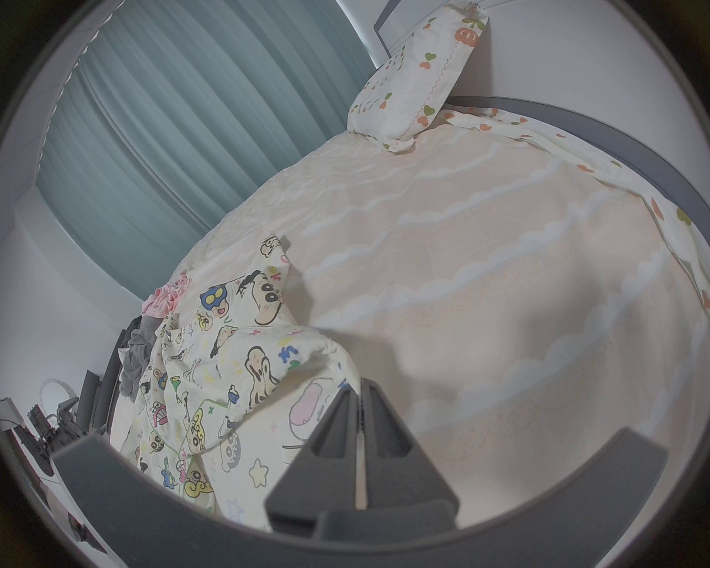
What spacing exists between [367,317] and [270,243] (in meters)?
0.199

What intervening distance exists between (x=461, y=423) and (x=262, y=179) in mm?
1554

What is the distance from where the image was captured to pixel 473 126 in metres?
0.252

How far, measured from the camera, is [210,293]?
22.7 centimetres

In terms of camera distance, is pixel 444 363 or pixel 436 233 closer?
pixel 444 363

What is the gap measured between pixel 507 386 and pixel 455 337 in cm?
3.9

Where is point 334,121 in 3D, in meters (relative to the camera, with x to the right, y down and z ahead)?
(-0.131, -1.072, 1.025)

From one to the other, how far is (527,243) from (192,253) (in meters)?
1.431

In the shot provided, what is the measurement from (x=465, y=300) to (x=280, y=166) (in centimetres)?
145.7

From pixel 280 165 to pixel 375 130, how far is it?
1068 millimetres

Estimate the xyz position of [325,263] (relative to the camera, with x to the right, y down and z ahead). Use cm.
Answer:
(-3.0, -2.1, 19.6)

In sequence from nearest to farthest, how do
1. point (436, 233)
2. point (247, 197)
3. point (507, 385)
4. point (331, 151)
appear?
point (507, 385)
point (436, 233)
point (331, 151)
point (247, 197)

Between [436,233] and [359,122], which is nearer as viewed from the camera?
[436,233]

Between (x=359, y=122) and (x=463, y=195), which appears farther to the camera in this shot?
(x=359, y=122)

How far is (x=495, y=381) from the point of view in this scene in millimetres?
76

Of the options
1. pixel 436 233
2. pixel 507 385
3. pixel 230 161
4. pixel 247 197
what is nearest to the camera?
pixel 507 385

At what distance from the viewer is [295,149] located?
43.14 inches

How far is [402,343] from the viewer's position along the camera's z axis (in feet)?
0.365

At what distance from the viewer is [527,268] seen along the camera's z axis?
98 mm

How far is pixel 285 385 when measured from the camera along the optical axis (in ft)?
0.359

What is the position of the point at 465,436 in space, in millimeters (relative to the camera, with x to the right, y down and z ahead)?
(53, 73, 68)

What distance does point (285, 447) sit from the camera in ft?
0.307

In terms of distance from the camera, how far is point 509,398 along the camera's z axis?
0.068m
